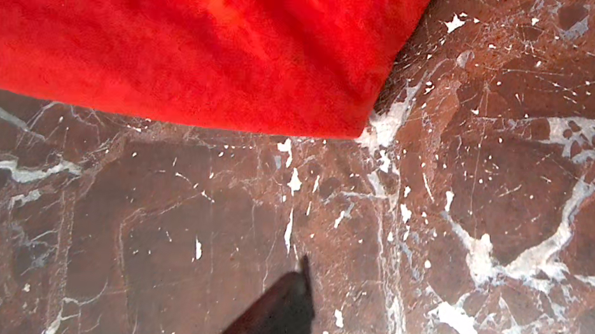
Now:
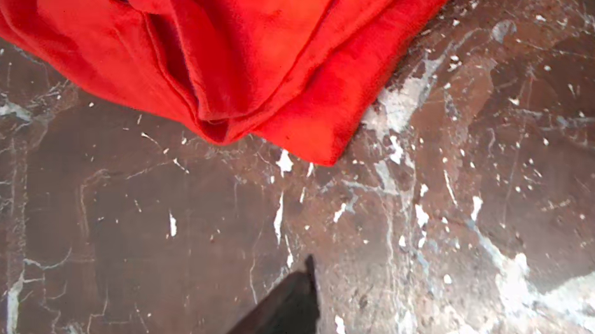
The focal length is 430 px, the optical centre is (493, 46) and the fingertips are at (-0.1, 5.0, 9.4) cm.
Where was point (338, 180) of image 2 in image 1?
[338, 192]
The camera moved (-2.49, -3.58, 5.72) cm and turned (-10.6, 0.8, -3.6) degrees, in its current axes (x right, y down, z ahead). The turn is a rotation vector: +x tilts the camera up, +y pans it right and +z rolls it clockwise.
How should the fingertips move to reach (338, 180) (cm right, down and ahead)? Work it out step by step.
In image 1: (338, 192)
Lens distortion: small
With the camera's turn undone = (338, 192) rotated by (10.6, -0.8, 3.6) degrees = (332, 99)
Parallax in y = 99 - 180 = -81 px
Pixels from centre = 99 - 46 = 53 px
Depth = (focal length * move down - pixels from centre * move ahead) / parallax = (430 * (-3.58) - 53 * 5.72) / (-81) = (-1539.4 - 303.16) / (-81) = -1842.56 / (-81) = 22.7 cm
Right of the camera: about -8.2 cm
Down from the camera: about 6.7 cm
Offset = (right, down, depth) - fingertips = (-8.2, 6.7, 22.7) - (-0.1, 5.0, 9.4) = (-8.1, 1.7, 13.3) cm
Is that point where the fingertips would close? no
